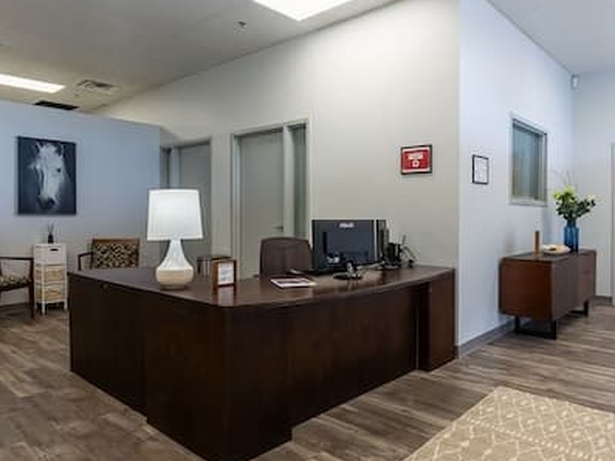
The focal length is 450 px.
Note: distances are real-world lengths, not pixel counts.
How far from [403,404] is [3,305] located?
209 inches

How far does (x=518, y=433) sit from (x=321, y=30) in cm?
408

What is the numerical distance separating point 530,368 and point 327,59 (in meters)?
3.48

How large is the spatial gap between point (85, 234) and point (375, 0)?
500 cm

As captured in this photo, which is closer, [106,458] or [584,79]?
[106,458]

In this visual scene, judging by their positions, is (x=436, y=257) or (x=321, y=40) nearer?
(x=436, y=257)

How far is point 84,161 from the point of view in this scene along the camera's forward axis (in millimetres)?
6578

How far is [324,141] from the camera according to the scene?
4701 mm

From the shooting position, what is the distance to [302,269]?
12.0ft

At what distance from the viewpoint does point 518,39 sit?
456cm

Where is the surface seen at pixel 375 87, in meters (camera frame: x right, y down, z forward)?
(0.66, -1.36, 4.19)

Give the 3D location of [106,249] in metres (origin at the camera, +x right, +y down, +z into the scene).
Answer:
(-2.59, 0.24, 6.17)

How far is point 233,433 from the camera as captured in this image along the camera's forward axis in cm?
221

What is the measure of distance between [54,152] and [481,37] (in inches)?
215

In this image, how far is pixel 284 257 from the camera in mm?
3624

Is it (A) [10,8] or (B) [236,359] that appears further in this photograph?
(A) [10,8]

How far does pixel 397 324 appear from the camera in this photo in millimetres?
3354

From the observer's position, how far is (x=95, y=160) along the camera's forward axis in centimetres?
669

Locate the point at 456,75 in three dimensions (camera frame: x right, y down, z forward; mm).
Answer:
(1248, -1299, 3611)

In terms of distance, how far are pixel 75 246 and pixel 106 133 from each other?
5.45 feet

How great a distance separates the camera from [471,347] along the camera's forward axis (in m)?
3.90

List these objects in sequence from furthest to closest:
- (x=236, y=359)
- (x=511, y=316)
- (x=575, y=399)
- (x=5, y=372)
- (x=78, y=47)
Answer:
1. (x=78, y=47)
2. (x=511, y=316)
3. (x=5, y=372)
4. (x=575, y=399)
5. (x=236, y=359)

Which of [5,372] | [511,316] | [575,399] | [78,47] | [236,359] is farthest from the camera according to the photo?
[78,47]
